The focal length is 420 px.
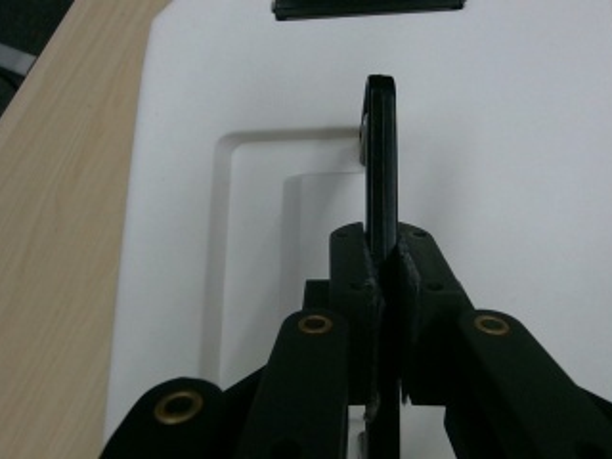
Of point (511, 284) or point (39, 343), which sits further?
point (39, 343)

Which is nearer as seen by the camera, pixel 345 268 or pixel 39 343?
pixel 345 268

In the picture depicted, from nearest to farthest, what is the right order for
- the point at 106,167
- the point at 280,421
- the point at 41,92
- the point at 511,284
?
1. the point at 280,421
2. the point at 511,284
3. the point at 106,167
4. the point at 41,92

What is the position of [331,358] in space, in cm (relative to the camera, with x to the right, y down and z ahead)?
(0.4, 2.0, 6.4)

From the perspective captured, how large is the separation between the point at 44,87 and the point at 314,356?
0.51 metres

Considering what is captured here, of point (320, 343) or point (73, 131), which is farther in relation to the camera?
point (73, 131)

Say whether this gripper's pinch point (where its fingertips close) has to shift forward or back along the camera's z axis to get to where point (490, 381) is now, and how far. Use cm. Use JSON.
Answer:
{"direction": "back", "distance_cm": 5.4}

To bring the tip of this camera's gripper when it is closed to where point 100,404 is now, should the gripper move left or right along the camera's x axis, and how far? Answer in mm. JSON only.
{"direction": "left", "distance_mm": 193}

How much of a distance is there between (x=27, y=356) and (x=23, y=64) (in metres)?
1.38

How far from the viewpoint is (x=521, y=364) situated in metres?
0.06

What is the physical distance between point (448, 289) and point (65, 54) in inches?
20.51

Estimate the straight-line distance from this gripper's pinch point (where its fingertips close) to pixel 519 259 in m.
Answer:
0.09

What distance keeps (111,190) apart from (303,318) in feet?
1.28

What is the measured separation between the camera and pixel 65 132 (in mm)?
442

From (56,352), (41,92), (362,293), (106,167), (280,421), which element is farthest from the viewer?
(41,92)

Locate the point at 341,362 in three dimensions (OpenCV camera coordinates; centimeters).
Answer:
(0.5, 2.0, 6.3)

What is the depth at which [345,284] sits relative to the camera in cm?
8.2

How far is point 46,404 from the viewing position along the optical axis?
37.6 centimetres

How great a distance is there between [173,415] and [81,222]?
40.5cm

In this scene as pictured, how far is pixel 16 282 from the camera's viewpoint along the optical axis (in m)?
0.41

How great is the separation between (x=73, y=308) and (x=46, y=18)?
1482 mm

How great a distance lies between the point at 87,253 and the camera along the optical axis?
403 millimetres

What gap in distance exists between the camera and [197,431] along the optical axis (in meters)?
0.06

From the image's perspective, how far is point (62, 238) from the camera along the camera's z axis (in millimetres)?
412

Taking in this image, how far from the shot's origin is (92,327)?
0.38 metres

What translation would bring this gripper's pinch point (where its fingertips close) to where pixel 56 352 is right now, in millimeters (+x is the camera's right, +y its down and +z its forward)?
(-240, 102, 273)

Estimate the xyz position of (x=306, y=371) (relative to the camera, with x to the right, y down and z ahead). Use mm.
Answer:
(0, 21, 62)
